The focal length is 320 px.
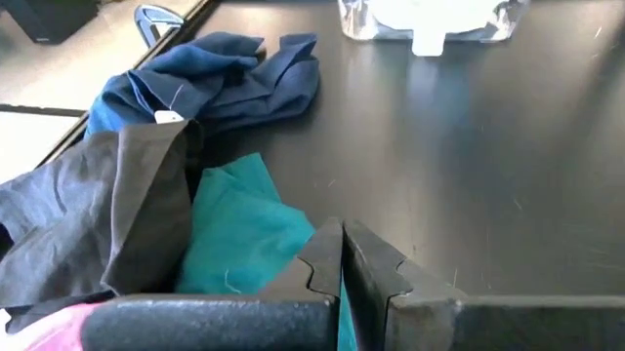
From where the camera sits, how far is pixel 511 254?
237mm

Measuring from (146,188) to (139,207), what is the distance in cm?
1.6

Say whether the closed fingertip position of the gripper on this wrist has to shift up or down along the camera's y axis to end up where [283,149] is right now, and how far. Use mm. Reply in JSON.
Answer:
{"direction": "up", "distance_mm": 49}

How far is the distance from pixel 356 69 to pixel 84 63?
2866 mm

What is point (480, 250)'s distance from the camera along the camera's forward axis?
0.794ft

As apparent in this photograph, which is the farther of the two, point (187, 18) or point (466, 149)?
point (187, 18)

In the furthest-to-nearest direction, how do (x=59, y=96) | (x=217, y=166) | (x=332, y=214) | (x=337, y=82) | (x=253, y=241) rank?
(x=59, y=96), (x=337, y=82), (x=217, y=166), (x=332, y=214), (x=253, y=241)

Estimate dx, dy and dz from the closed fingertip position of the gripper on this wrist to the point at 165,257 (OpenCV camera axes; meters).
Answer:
(-0.111, 0.035, 0.103)

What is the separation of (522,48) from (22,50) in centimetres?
378.1

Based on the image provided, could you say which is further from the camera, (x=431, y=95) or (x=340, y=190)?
(x=431, y=95)

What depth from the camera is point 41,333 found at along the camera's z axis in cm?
16.2

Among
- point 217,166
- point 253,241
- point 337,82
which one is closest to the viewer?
point 253,241

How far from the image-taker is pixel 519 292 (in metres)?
0.22

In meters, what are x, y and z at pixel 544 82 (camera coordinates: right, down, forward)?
(0.263, -0.110, 0.359)

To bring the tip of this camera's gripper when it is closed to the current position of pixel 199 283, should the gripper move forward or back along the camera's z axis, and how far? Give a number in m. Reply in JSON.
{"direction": "forward", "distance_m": 0.109}

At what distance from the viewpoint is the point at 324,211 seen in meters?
0.28

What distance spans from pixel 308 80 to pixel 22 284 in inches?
11.99

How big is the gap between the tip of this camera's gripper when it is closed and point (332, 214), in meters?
0.17

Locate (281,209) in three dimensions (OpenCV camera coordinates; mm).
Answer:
(-26, 24, 249)

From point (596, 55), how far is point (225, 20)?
0.55m

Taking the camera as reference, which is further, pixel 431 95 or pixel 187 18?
pixel 187 18

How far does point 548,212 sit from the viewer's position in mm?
255

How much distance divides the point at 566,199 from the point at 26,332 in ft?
1.25

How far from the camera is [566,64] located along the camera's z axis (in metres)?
0.38

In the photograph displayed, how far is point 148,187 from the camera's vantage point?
212 millimetres

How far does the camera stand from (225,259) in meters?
0.23

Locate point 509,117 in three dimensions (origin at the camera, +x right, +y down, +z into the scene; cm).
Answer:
(20.3, -6.4, 32.8)
